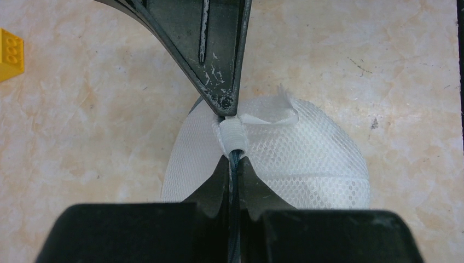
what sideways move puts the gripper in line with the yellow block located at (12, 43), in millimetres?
354 mm left
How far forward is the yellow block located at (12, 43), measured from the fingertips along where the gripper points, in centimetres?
26.3 cm
